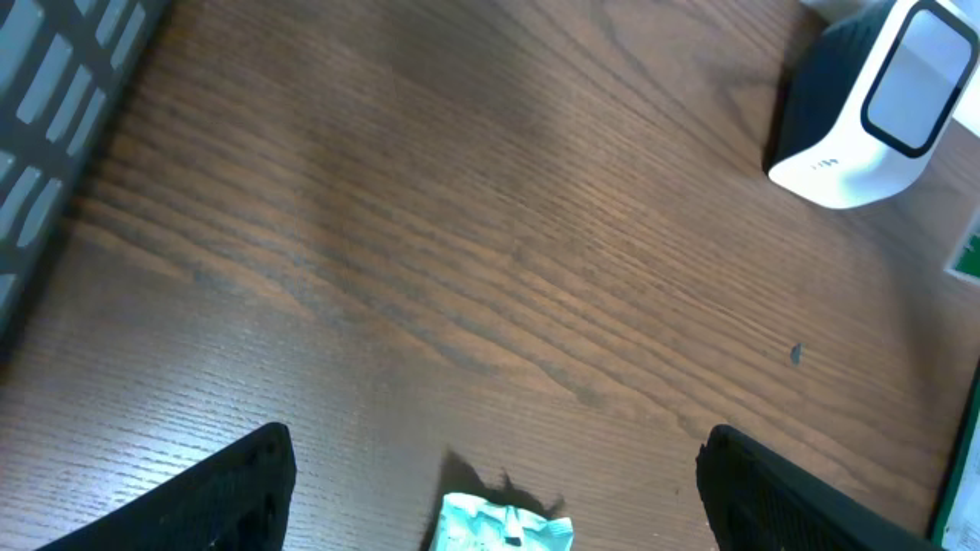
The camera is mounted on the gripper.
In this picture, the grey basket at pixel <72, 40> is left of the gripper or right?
From what I can see, left.
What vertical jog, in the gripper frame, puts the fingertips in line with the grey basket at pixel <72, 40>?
In the gripper frame, the vertical correction needed to align with the grey basket at pixel <72, 40> is 7.1 cm up.
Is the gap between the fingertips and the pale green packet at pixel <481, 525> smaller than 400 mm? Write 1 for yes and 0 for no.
1
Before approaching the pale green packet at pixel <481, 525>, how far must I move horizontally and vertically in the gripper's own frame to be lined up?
Go 0.6 cm to the left and 16.2 cm down.
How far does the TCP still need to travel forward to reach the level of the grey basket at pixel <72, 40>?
9.4 cm ahead.
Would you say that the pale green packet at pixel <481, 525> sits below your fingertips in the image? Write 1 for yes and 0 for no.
1.
